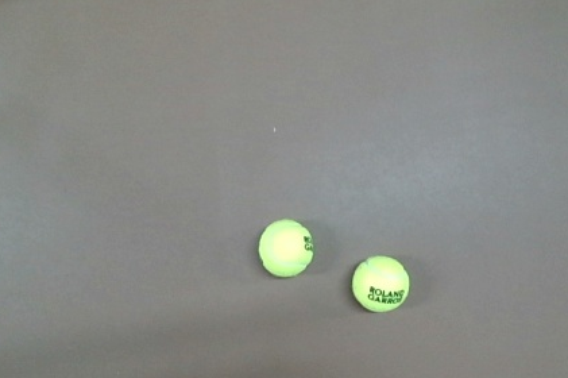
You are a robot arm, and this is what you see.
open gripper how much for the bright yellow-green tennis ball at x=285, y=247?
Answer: 6.7 cm
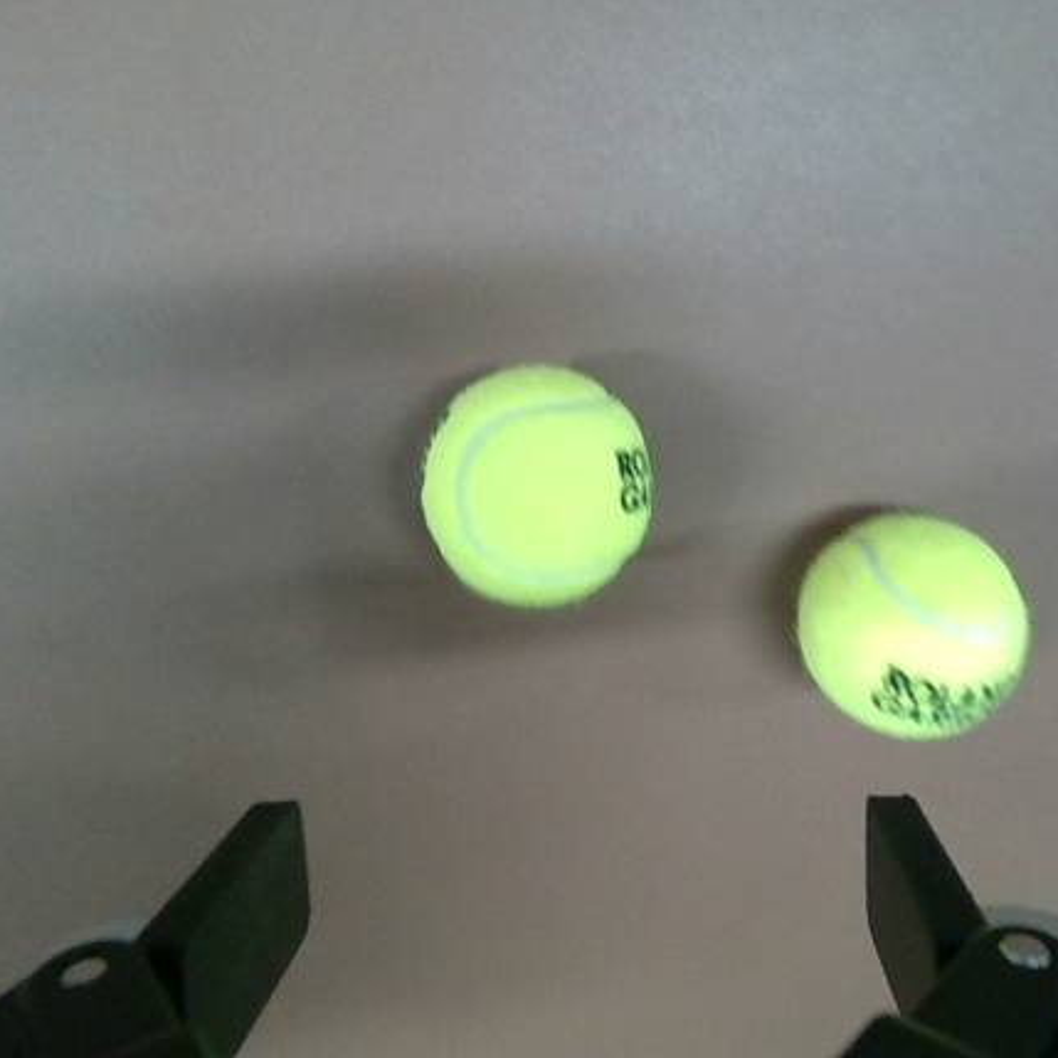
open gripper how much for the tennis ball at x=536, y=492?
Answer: 6.2 cm
